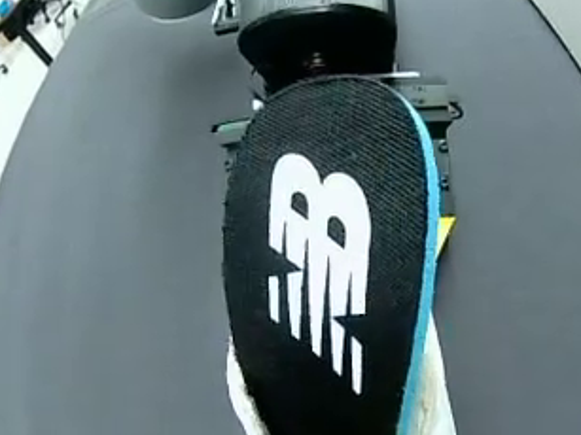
Can you tell how far the insole at x=330, y=284 is from the camera, in cm? No need to be exact. Just the number.
11
does point x=163, y=42 sit further than 100 cm away from the lens
no
From this vantage point, how far off is point x=80, y=250, in cm? No need to be exact. Just the number.
32
Estimate depth: point x=103, y=311. In cm, please. No need to be exact. Just the number.
29
Compared with point x=180, y=381, is point x=44, y=307 farther from the camera?
yes
